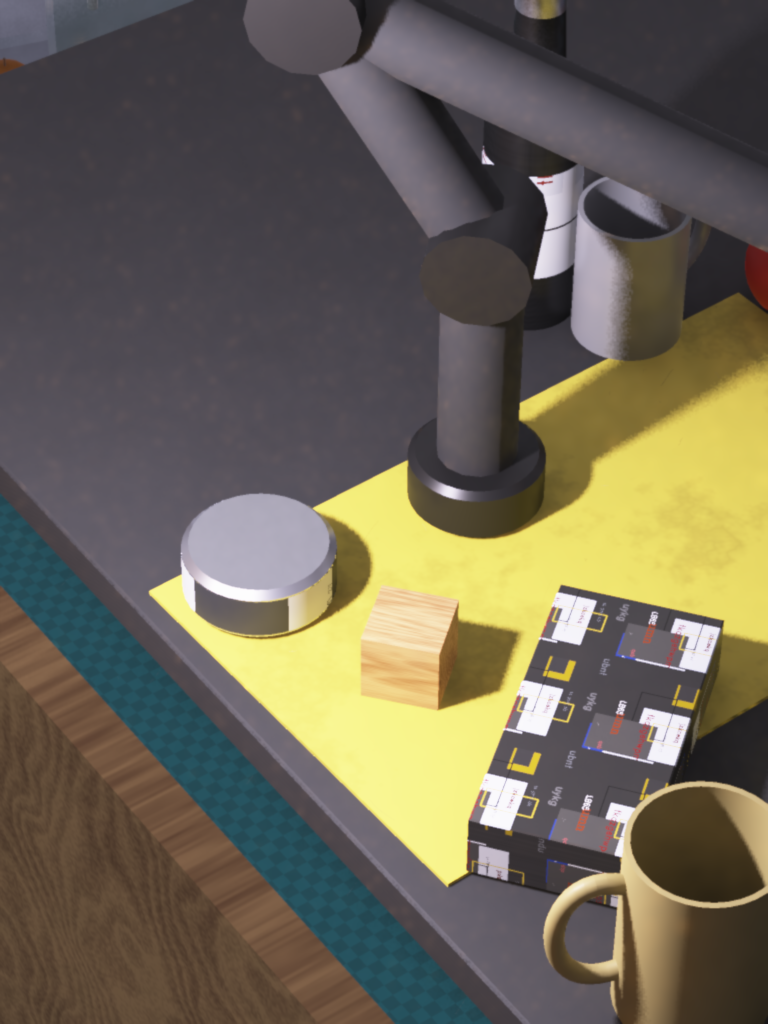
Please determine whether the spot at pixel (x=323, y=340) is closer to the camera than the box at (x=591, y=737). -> no
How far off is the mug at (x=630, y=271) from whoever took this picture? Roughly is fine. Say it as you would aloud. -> six feet
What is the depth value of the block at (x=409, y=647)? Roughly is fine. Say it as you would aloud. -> five feet
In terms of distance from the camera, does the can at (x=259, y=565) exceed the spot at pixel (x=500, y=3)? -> no
